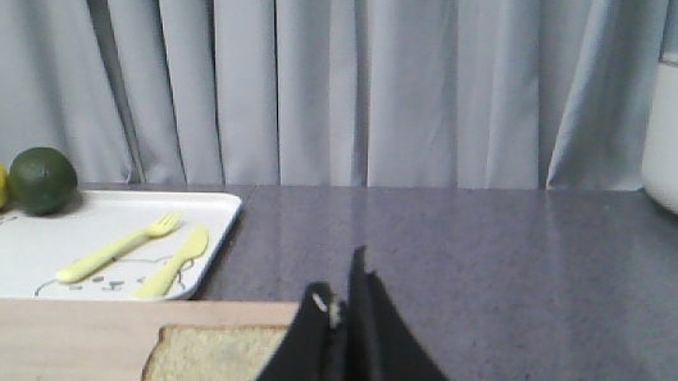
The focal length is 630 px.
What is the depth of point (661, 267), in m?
0.565
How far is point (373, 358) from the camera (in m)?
0.085
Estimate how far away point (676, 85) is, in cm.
63.0
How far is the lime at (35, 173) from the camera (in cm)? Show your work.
Physical size ~ 7.0 cm
Edges: (17, 155), (65, 203)
Size in the image = sqrt((65 - 17)**2 + (203 - 155)**2) = 68 px
Distance = focal length * physical size / size in the image = 630 * 7.0 / 68 = 64.9 cm
